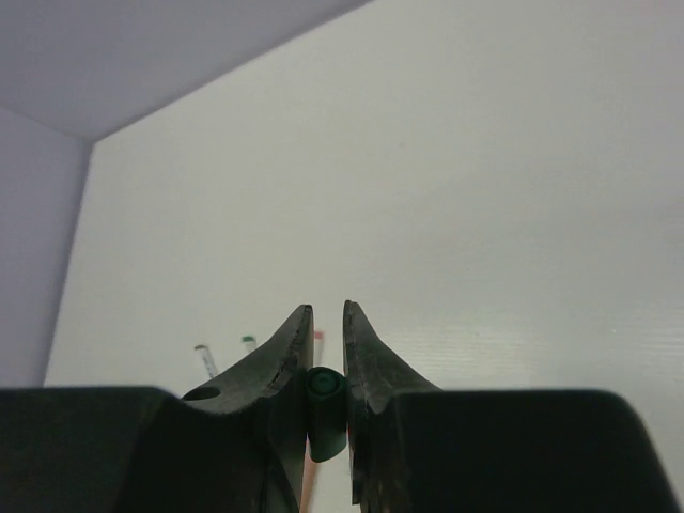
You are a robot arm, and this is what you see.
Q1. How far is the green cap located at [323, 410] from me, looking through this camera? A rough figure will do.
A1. 0.12 m.

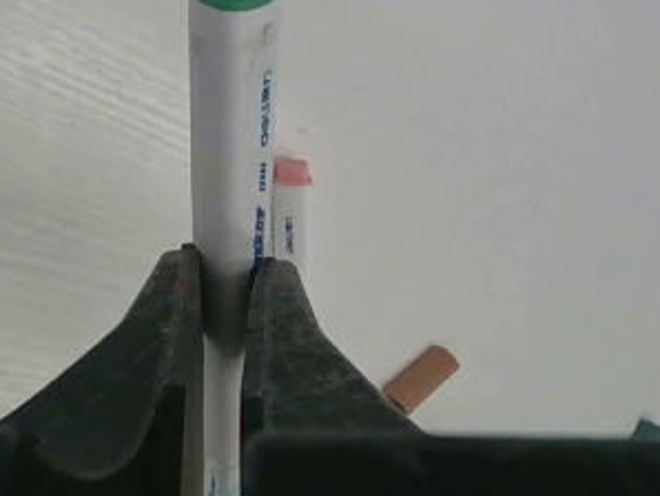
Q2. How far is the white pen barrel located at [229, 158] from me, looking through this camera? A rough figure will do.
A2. 0.13 m.

